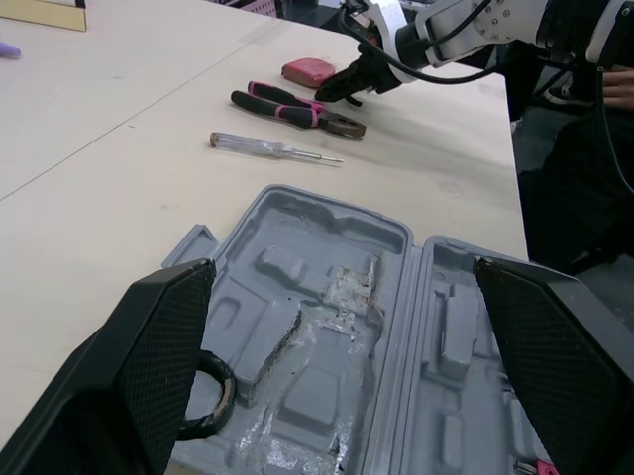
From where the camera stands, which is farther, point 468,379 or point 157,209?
point 157,209

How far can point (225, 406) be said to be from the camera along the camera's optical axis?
186 millimetres

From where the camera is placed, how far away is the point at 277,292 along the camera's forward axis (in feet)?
0.807

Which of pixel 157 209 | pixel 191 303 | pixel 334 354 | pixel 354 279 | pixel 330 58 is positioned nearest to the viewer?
pixel 191 303

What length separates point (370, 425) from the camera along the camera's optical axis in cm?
19.2

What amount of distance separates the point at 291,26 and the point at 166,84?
33.7cm

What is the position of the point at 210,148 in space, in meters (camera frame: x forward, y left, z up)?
(0.379, 0.103, 0.087)

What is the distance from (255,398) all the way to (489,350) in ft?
0.466

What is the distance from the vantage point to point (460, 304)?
0.820 ft

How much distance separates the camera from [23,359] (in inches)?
8.27

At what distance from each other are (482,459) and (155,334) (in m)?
0.190

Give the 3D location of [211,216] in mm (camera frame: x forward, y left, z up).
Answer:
(309, 83, 18)

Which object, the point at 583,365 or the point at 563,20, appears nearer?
the point at 583,365

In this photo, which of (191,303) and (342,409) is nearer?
(191,303)

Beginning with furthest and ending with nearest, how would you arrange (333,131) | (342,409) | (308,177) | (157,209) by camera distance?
1. (333,131)
2. (308,177)
3. (157,209)
4. (342,409)

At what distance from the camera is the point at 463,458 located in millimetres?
189

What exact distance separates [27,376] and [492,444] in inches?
9.61

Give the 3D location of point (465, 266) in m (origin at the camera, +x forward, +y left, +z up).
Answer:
(0.286, -0.109, -0.021)

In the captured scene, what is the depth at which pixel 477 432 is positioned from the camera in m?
0.200

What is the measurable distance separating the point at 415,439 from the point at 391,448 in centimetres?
1.6

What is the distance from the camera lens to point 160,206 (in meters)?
0.311

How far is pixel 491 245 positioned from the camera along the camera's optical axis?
12.96 inches

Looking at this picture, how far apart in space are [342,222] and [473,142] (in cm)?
25.5
